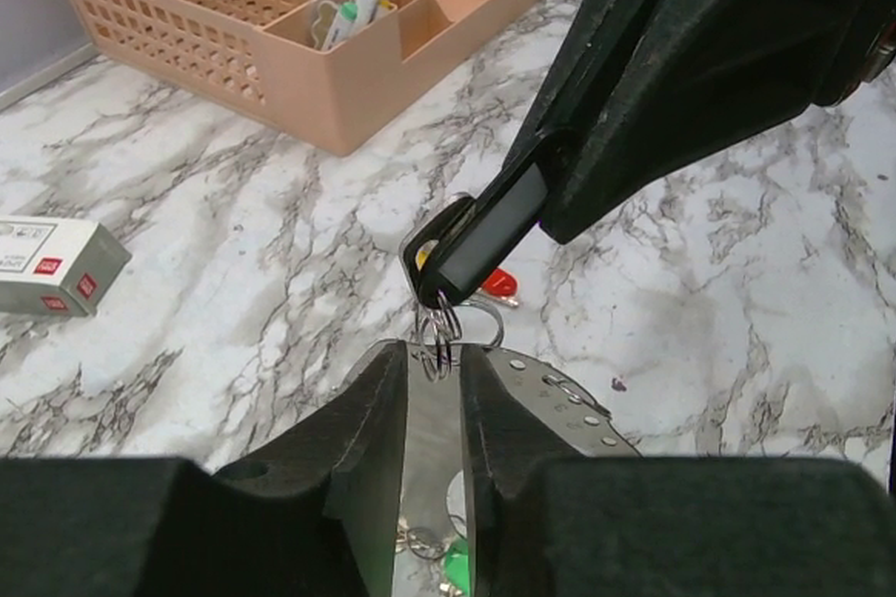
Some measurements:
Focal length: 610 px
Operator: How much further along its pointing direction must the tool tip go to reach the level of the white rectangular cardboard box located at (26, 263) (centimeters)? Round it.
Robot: 16 cm forward.
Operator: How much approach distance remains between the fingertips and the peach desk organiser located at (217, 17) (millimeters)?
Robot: The peach desk organiser located at (217, 17): 351 mm.
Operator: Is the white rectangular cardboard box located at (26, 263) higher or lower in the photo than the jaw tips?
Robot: The white rectangular cardboard box located at (26, 263) is higher in the photo.
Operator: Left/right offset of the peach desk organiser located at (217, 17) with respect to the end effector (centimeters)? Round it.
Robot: 17 cm to the left to line up with the peach desk organiser located at (217, 17).
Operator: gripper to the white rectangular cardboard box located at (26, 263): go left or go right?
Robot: From what I can see, left.
